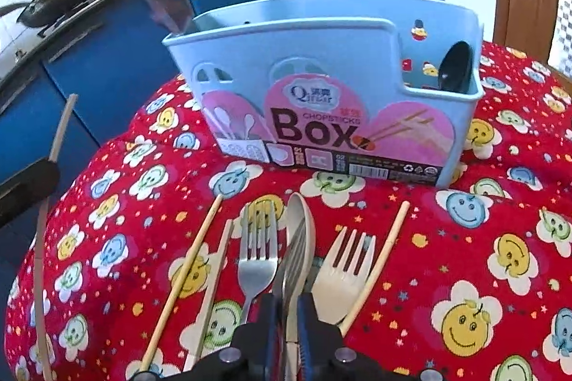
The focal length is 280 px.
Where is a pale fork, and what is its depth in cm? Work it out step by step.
Location: (337, 285)
Edges: (321, 266), (364, 285)
Apparent span = √((364 - 321)² + (285 - 266)²) = 47 px
Actual span ≈ 2.5 cm
Depth = focal length · actual span / apparent span = 280 · 2.5 / 47 = 14.9 cm
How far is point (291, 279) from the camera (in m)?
0.141
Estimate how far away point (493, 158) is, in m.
0.174
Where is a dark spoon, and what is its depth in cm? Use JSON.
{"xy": [454, 71], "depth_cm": 12.9}
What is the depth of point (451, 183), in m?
0.185
